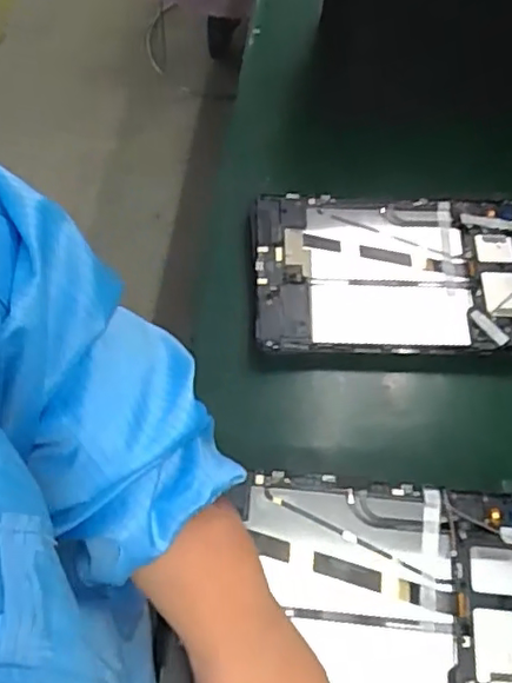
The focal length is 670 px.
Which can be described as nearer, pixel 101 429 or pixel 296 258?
pixel 101 429

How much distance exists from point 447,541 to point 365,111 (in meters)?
0.442

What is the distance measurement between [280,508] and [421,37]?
0.422m

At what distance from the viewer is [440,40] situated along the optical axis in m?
0.587

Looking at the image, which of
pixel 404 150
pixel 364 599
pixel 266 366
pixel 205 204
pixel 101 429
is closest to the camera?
pixel 101 429

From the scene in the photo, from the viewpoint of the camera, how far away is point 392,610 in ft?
1.415

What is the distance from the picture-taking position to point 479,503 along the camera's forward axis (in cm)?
45.9

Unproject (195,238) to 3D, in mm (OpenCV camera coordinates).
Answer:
(-121, -208, 1336)

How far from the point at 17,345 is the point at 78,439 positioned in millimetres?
49

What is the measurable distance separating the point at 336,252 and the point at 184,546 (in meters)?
0.316

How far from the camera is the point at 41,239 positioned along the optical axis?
0.282 meters

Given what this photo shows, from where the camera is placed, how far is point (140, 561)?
0.306 meters

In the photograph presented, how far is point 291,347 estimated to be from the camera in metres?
0.530

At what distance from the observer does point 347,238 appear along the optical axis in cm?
56.3

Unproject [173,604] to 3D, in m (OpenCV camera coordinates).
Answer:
(-0.039, 0.124, 0.323)

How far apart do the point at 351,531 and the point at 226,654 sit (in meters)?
0.147

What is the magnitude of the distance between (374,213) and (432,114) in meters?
0.170

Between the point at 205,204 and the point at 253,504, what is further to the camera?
the point at 205,204

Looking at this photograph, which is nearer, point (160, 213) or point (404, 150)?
point (404, 150)

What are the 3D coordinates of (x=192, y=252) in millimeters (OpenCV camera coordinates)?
(-130, -182, 1354)

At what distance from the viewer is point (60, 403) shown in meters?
0.292

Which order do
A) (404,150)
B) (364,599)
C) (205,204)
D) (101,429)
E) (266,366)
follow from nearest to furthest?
(101,429) → (364,599) → (266,366) → (404,150) → (205,204)

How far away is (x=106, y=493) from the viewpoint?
0.296 meters
